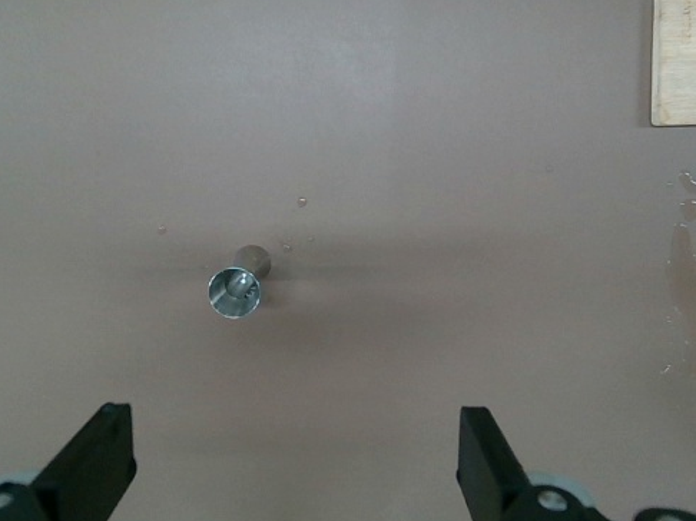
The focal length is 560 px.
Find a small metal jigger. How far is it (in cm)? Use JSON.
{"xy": [238, 289], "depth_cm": 51.7}
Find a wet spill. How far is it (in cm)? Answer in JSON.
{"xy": [690, 285], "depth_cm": 62.5}
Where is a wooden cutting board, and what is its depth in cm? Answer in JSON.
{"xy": [695, 70], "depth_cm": 57.3}
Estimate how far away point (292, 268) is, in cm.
61.6
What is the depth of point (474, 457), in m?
0.139
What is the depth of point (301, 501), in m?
0.658
